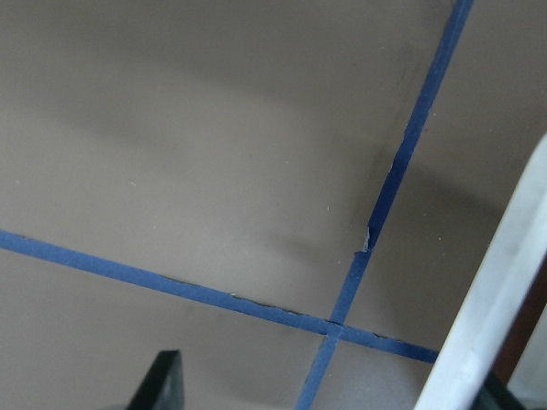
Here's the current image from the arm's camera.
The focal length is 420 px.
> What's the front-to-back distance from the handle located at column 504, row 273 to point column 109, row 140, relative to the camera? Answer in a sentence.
Point column 109, row 140 is more remote from the camera than the handle located at column 504, row 273 by 8.5 cm.
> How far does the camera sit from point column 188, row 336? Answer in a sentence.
Looking through the camera, point column 188, row 336 is about 26.2 cm away.
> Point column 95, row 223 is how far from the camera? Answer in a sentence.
From the lens, point column 95, row 223 is about 24.0 cm away.
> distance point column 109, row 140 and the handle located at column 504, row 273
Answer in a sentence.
The distance from point column 109, row 140 to the handle located at column 504, row 273 is 19.7 cm.
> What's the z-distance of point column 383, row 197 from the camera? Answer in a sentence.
Seen from the camera, point column 383, row 197 lies at a depth of 25.7 cm.
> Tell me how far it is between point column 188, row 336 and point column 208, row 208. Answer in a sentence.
distance from point column 188, row 336 to point column 208, row 208 is roughly 8.2 cm
